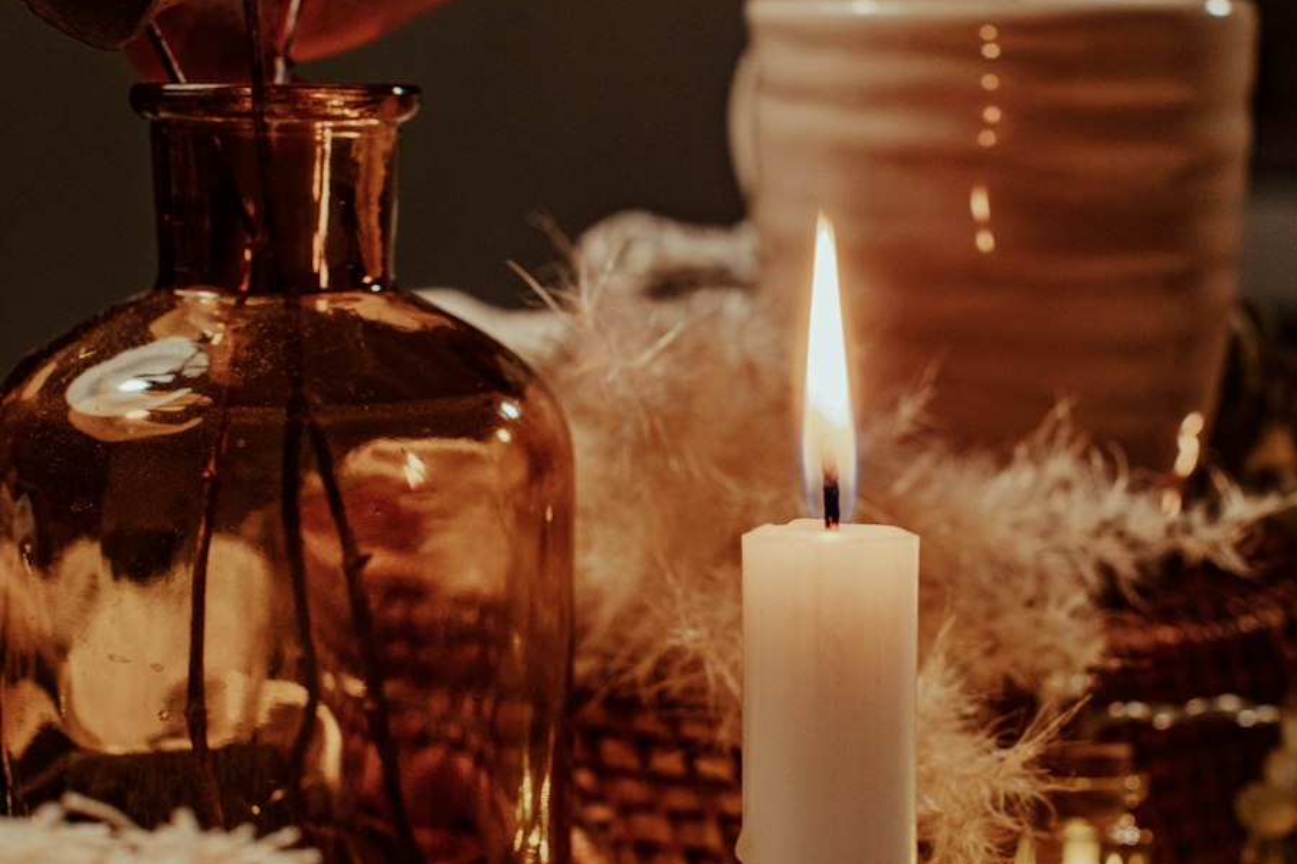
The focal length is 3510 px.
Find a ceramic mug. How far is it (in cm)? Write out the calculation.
Position in the image: (1011, 193)
Opposite edges: (752, 42), (1227, 318)
Size in the image = √((1227 - 752)² + (318 - 42)²) = 549 px
True size ≈ 9.8 cm
Distance = focal length × true size / size in the image = 3510 × 9.8 / 549 = 62.7 cm
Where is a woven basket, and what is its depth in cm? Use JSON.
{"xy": [1137, 699], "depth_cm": 57.8}
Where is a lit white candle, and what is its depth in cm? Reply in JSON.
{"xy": [831, 775], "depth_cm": 43.6}
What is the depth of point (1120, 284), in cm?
62.9
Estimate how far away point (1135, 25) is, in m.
0.619
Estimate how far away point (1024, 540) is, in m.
0.575
